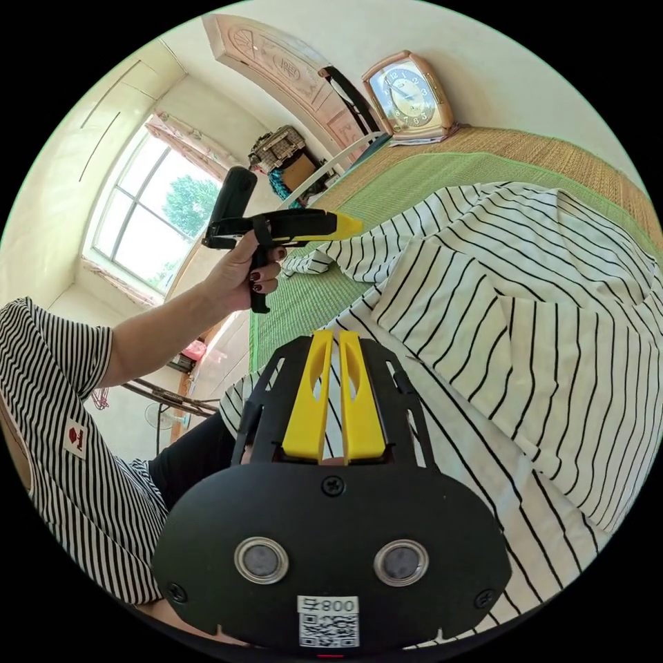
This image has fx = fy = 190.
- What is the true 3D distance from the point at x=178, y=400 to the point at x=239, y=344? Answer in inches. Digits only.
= 47.6
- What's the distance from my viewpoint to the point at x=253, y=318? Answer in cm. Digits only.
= 48.7
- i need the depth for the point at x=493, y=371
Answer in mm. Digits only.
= 121
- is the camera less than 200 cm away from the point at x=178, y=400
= yes
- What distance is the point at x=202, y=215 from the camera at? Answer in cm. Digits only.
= 214.2
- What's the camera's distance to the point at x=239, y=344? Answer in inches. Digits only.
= 81.0
